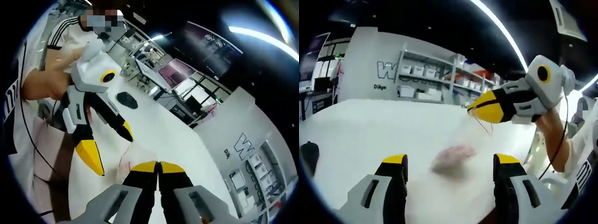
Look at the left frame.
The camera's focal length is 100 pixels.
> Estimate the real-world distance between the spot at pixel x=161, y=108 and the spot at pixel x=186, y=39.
roughly 626 millimetres
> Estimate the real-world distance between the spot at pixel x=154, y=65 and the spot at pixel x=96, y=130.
roughly 5219 millimetres
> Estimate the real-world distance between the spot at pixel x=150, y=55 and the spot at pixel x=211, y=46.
roughly 4860 millimetres
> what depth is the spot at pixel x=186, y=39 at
I'd say 593 millimetres.
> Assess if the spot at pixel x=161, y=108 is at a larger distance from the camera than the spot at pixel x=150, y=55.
no
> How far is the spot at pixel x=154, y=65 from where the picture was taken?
That's 4684 millimetres.
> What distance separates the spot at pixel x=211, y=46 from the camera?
The spot at pixel x=211, y=46 sits about 502 millimetres away.
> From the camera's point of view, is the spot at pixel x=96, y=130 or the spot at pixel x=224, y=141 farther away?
I think the spot at pixel x=224, y=141.
